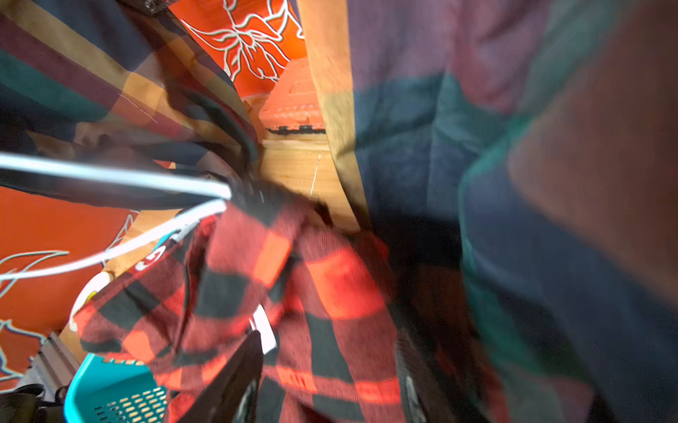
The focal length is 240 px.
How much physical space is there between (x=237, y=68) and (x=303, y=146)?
0.39 m

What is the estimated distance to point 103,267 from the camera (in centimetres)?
65.2

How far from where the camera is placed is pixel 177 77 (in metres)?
0.45

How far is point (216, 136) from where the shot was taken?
0.43 metres

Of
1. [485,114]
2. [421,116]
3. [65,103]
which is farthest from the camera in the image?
[65,103]

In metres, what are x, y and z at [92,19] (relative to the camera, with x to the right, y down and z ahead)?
(-0.341, -0.249, 0.338)

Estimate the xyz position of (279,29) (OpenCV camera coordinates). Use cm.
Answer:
(-12.2, -38.5, 55.4)

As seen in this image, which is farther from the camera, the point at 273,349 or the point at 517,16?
the point at 273,349

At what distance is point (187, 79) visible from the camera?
0.48 meters

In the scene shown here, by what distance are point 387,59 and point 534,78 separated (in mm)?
72

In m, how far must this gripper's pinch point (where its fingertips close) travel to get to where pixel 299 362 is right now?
0.10

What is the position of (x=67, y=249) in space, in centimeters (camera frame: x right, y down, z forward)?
(-66.0, 10.1, 59.3)

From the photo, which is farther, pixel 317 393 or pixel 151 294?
pixel 151 294

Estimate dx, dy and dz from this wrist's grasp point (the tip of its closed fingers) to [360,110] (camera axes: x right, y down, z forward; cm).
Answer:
(1.8, -10.8, 5.8)

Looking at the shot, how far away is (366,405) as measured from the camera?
5.99 inches

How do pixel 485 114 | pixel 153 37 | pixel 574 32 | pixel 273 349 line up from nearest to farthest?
1. pixel 574 32
2. pixel 485 114
3. pixel 273 349
4. pixel 153 37

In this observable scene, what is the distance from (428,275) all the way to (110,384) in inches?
17.76

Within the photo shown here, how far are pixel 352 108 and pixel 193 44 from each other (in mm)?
543

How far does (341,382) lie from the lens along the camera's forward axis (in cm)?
16.1

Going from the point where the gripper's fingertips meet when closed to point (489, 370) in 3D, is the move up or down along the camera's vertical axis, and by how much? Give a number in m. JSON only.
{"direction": "down", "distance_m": 0.076}

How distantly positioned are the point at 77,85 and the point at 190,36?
257mm

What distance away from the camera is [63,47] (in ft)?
1.05

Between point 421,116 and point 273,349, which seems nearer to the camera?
point 421,116

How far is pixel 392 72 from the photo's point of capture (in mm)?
143

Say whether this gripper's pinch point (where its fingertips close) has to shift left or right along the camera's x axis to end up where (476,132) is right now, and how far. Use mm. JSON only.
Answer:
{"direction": "right", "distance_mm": 92}

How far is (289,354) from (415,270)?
151 mm

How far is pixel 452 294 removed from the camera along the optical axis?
0.24 metres
